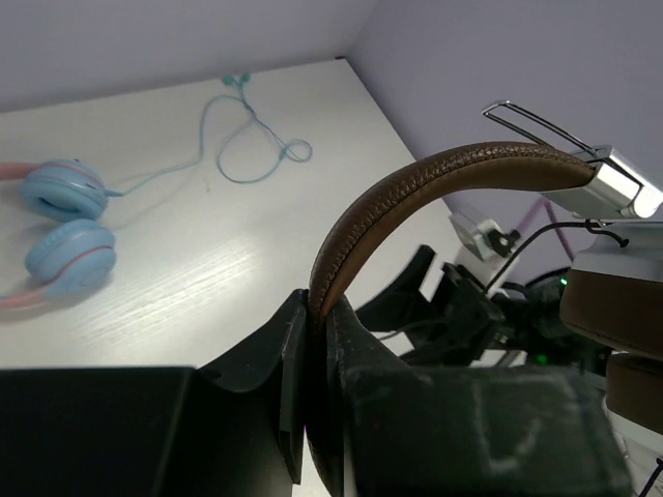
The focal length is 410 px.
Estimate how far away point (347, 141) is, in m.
0.794
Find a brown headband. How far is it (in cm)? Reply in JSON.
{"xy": [493, 165], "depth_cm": 12.4}
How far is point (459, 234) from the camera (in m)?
0.379
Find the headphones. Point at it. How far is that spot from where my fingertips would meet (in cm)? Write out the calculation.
Where the fingertips would meet: at (318, 298), depth ≈ 14.9 cm
Headphones: at (75, 258), depth ≈ 42.5 cm
Ahead = object depth − fingertip depth = 42.5 − 14.9 = 27.6 cm
Right of the fingertips ≈ -26.9 cm
Down from the fingertips ≈ -1.2 cm
Straight-line distance = √(ahead² + right² + down²) = √(27.6² + (-26.9)² + (-1.2)²) = 38.6 cm
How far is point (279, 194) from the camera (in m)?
0.670
